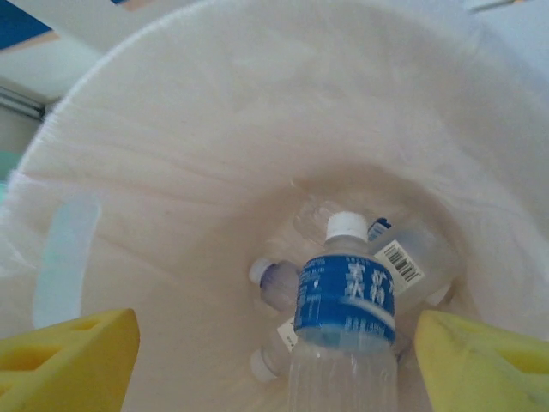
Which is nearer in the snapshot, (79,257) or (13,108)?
(79,257)

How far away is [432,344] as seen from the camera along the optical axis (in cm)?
8.5

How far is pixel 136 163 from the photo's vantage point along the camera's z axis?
21.5cm

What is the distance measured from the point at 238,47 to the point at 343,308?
0.149 metres

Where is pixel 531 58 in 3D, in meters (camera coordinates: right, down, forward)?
(0.262, -0.149, 0.338)

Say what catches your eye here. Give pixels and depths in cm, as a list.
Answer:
- blue label [345,300]: 19.3 cm

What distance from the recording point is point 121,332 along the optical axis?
8.5 centimetres

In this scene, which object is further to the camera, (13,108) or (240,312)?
(13,108)

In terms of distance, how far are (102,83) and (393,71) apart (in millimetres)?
138

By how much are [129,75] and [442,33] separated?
0.466 feet

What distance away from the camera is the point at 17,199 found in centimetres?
17.5

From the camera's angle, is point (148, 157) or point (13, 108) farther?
point (13, 108)

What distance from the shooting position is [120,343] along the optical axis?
3.32 inches

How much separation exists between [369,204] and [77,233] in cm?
25.7

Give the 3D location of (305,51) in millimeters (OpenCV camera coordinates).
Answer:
(15, -72, 155)

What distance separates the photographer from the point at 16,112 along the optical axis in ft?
2.218

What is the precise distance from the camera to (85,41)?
50.7cm

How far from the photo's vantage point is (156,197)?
245mm
